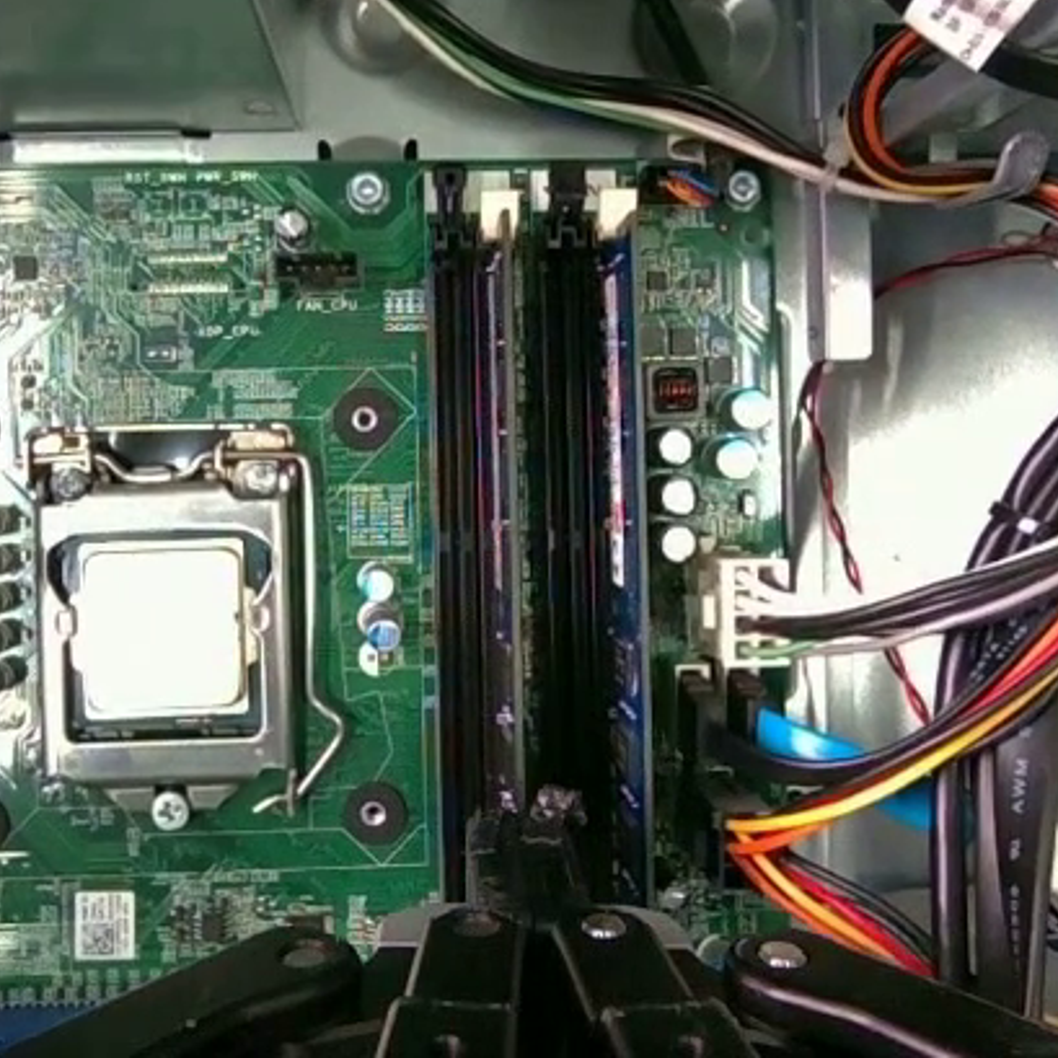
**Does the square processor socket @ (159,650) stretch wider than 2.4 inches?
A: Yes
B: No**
B

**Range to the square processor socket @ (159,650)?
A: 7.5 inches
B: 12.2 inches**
A

